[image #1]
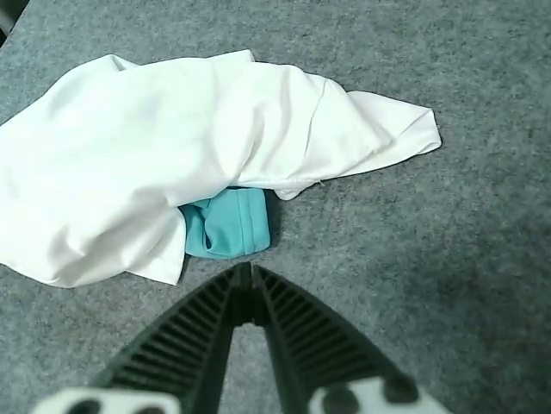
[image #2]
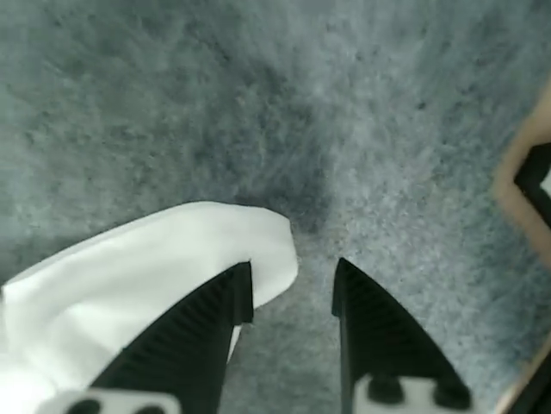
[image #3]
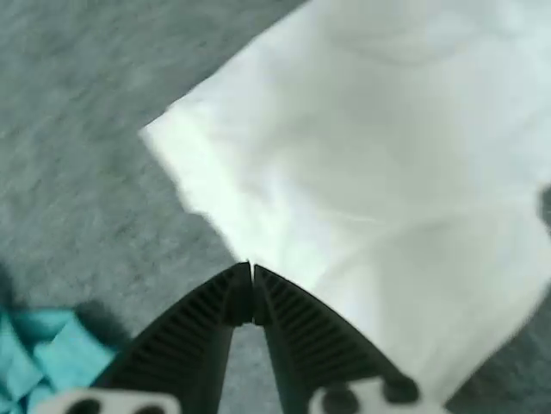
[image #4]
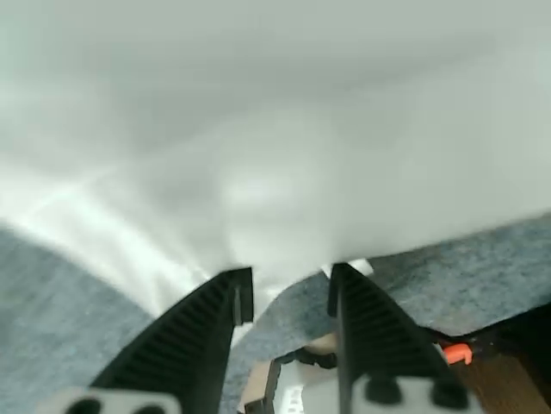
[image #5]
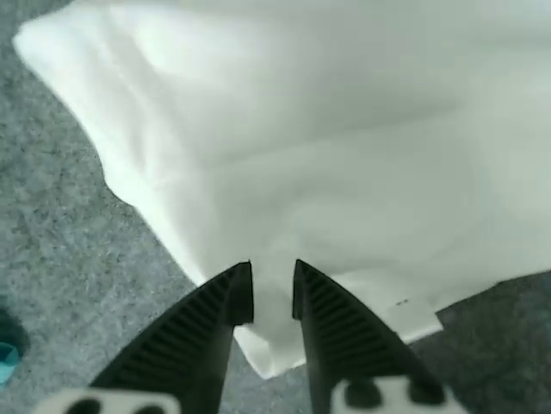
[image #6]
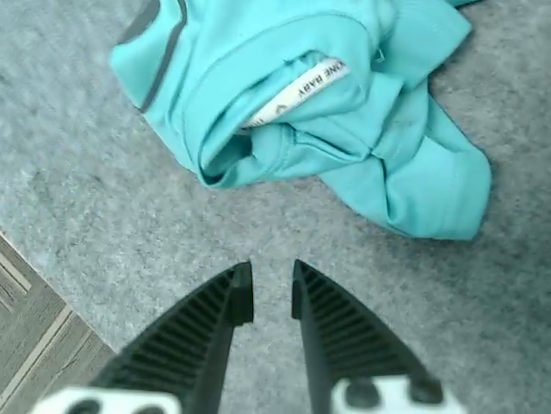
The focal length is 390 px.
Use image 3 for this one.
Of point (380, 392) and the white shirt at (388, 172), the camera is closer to point (380, 392).
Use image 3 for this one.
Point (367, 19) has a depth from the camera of 20.2 cm.
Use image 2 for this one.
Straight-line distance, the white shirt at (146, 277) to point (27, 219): 5.0 cm.
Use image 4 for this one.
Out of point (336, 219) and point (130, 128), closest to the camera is point (130, 128).
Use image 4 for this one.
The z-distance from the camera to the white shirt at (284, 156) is 11.9 cm.
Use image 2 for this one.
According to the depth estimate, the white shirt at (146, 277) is 13.2 cm from the camera.
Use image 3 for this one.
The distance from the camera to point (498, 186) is 20.1 cm.
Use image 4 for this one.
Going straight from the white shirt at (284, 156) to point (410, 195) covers 5.6 cm.
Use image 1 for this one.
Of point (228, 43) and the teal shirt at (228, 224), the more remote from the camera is point (228, 43).
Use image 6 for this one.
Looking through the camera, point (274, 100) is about 17.4 cm away.
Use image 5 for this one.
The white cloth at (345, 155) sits 13.9 cm from the camera.
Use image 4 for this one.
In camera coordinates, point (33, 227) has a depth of 12.2 cm.
